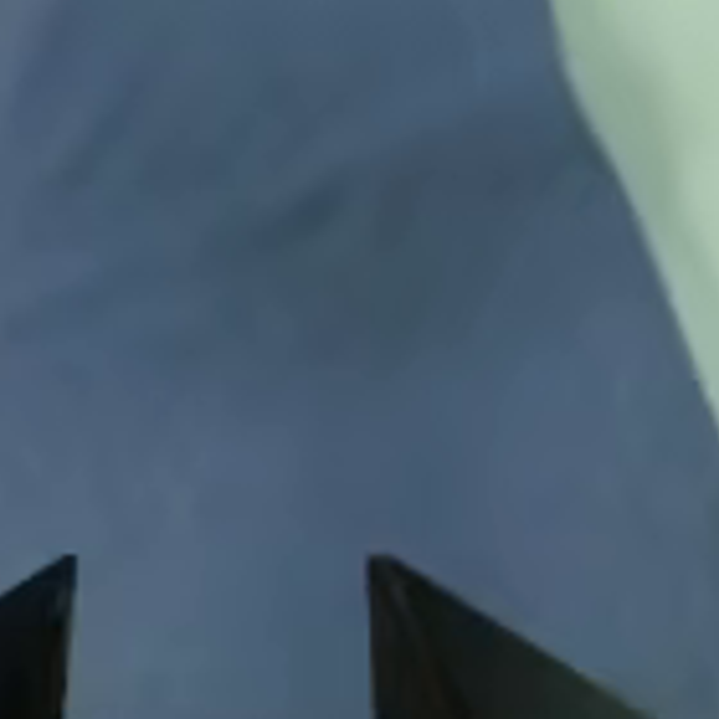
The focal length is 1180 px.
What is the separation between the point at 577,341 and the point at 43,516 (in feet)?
0.554

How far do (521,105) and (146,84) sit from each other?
0.105m

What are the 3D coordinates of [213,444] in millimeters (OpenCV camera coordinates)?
(-39, 23, 316)

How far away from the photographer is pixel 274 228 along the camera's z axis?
0.986ft

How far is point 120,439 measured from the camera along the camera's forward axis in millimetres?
330

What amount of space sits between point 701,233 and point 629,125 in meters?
0.027

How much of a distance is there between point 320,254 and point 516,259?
5.0cm

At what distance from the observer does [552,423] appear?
0.274 metres

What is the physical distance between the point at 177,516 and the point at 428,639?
173 mm

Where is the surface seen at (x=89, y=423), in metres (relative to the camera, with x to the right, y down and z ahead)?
(-0.078, 0.019, 0.334)

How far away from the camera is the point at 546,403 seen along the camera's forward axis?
274 millimetres

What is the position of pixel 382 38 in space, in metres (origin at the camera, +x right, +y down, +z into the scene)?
(0.005, -0.076, 0.282)

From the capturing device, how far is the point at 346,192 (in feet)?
0.954

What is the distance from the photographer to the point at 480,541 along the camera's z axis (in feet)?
0.932

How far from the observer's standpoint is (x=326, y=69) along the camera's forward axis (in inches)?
11.39

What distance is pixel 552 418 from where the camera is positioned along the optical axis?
274 mm

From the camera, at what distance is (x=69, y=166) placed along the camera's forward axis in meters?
0.329

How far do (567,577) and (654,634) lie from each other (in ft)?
0.071
